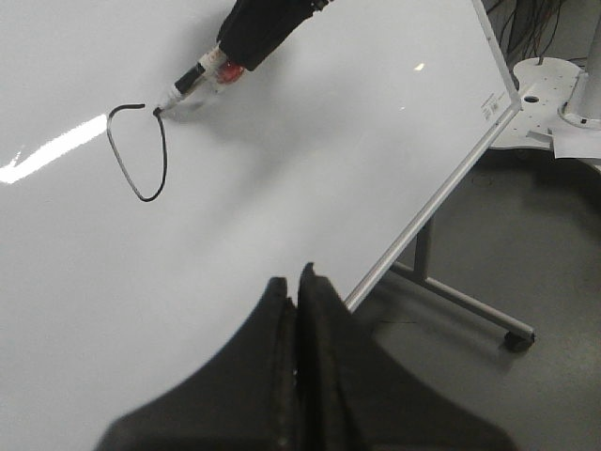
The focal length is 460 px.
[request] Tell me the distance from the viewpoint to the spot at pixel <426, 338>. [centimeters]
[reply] 131 cm.
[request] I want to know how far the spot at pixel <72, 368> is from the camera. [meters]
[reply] 0.35 m.
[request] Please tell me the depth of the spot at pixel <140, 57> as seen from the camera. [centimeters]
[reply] 39 cm.
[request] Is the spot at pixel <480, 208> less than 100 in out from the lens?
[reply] Yep.
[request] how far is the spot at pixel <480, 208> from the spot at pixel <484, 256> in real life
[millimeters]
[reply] 226 mm.
